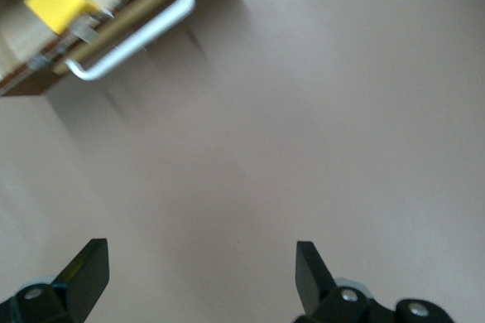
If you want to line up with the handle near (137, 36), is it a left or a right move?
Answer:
Left
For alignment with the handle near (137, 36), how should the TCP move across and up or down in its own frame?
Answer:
Left 86 mm, up 143 mm
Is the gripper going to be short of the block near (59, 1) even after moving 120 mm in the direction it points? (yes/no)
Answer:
Yes
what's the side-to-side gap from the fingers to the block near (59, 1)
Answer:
Left 169 mm
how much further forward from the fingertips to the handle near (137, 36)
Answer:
210 mm
